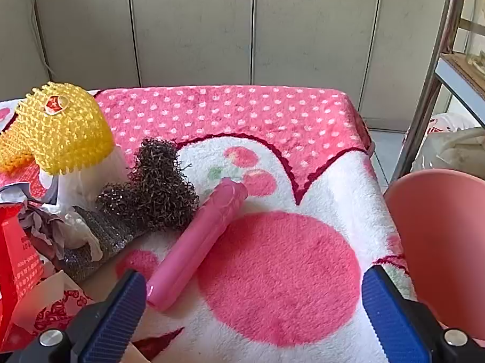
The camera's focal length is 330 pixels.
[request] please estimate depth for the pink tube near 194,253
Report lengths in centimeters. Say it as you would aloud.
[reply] Twenty centimetres.
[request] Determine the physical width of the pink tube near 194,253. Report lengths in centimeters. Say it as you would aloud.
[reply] Two centimetres.
